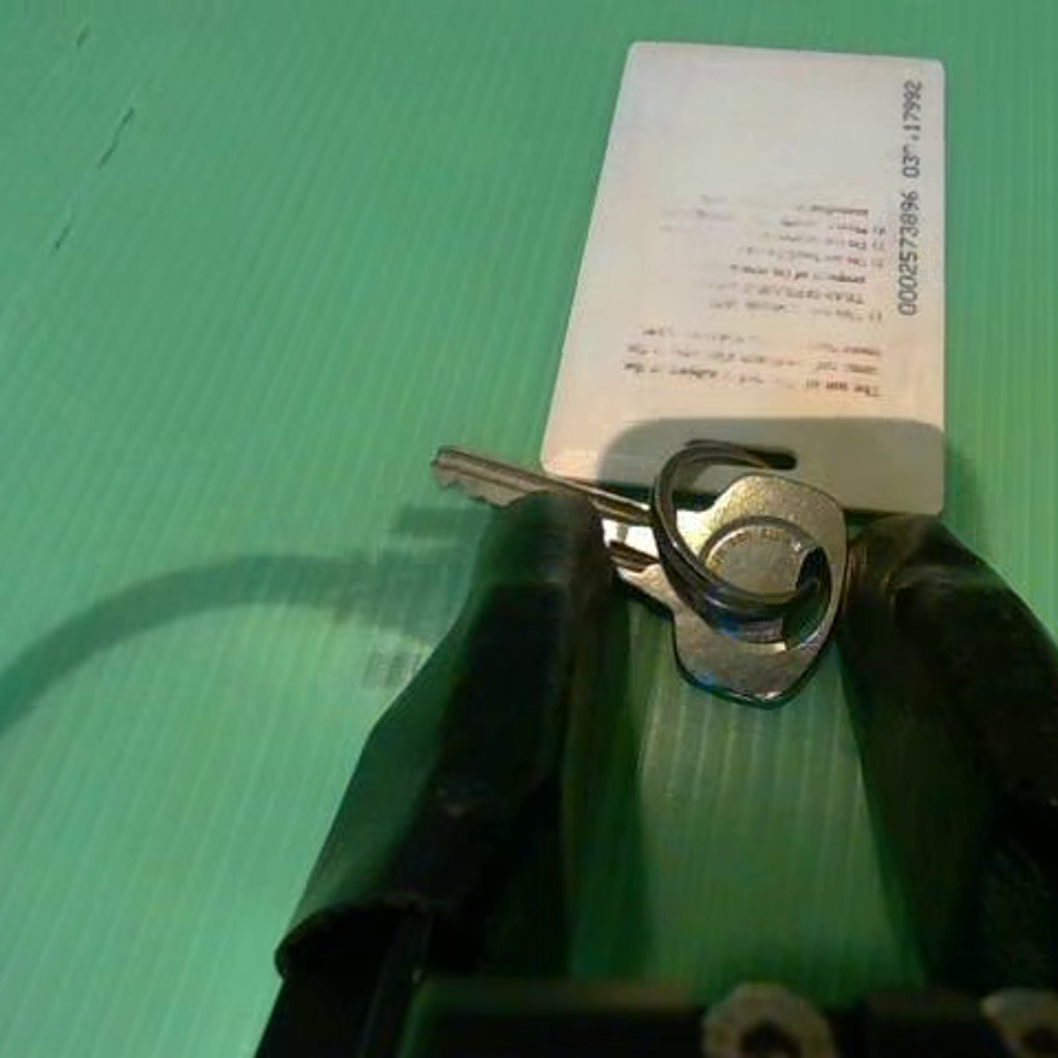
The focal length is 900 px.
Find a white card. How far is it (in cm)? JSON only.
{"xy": [768, 270], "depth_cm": 12.0}
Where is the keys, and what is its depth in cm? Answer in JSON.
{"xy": [737, 578], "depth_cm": 10.1}
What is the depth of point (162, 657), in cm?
10.9
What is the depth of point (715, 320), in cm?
11.8
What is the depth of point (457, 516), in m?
0.114
